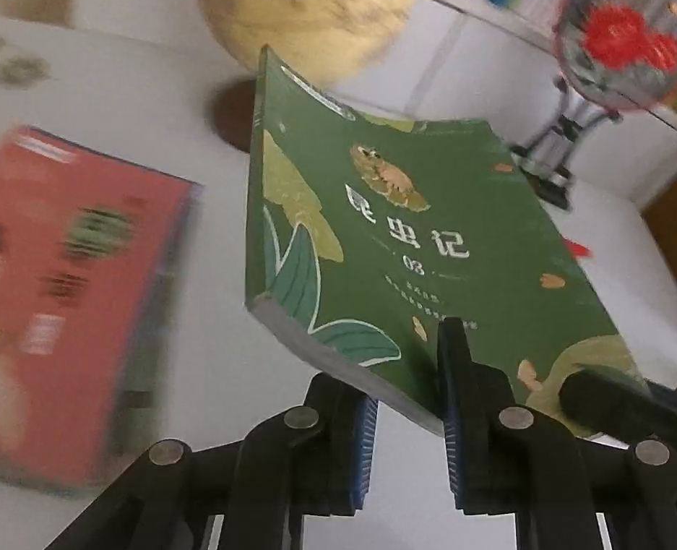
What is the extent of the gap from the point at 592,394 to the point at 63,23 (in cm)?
68.1

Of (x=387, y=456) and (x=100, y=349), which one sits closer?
(x=100, y=349)

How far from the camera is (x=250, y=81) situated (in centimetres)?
47.1

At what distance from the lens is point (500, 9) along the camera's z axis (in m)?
0.47

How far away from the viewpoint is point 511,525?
0.29 m

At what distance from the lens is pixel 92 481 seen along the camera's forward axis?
18.7 centimetres

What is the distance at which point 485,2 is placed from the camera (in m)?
0.45

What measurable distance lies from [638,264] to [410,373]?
0.64 meters

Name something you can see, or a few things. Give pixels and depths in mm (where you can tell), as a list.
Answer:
- red book [44,300]: 224 mm
- green paperback [398,228]

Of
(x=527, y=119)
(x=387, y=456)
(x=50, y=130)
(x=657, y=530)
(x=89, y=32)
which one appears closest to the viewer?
(x=657, y=530)

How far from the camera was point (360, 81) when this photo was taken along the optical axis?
543mm

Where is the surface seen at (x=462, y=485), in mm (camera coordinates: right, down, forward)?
(21, 39, 71)

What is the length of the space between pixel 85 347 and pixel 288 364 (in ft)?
0.48

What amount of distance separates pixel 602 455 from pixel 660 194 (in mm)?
828

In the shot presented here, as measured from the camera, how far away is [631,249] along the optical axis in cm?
59.1

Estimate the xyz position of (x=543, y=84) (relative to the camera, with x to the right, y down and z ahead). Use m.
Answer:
(0.282, -0.263, 0.528)

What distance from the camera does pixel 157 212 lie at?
29.1 cm

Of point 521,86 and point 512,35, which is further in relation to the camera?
point 521,86
